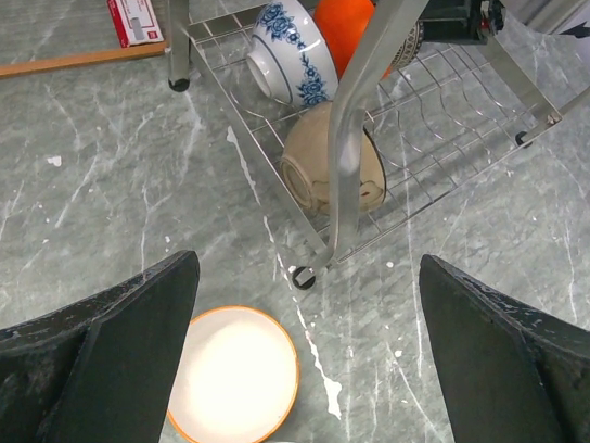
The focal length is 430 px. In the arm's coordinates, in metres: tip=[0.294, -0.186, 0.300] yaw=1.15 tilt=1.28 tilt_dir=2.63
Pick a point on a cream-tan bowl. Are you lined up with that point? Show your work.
Cream-tan bowl: pixel (239, 372)
Going straight down, the gripper lands at: (236, 339)
Error right in the picture: about 0.006 m
Error up in the picture: about -0.028 m
Picture right, in the arm's axes = (cos(yaw), sin(yaw)) = (cos(1.15), sin(1.15)) = (0.408, 0.913)
Picture up, in the arm's axes = (-sin(yaw), cos(yaw)) = (-0.913, 0.408)
Move = error right * picture right + error up * picture up = 0.006 * (0.408, 0.913) + (-0.028) * (-0.913, 0.408) = (0.028, -0.006) m
Target = tip + move = (0.294, -0.186) + (0.028, -0.006) = (0.322, -0.192) m
Distance to move = sqrt(0.028^2 + (-0.006)^2) = 0.029 m
Lined up (within 0.02 m)? 0.029 >= 0.02, so no
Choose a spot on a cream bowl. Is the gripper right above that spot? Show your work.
Cream bowl: pixel (289, 58)
Going straight down, the gripper lands at: (236, 339)
Error right in the picture: about 0.018 m
Error up in the picture: about 0.234 m
Picture right, in the arm's axes = (cos(yaw), sin(yaw)) = (cos(1.15), sin(1.15)) = (0.408, 0.913)
Picture up, in the arm's axes = (-sin(yaw), cos(yaw)) = (-0.913, 0.408)
Move = error right * picture right + error up * picture up = 0.018 * (0.408, 0.913) + 0.234 * (-0.913, 0.408) = (-0.206, 0.112) m
Target = tip + move = (0.294, -0.186) + (-0.206, 0.112) = (0.088, -0.074) m
Distance to move = sqrt((-0.206)^2 + 0.112^2) = 0.234 m
Lined up (within 0.02 m)? 0.234 >= 0.02, so no
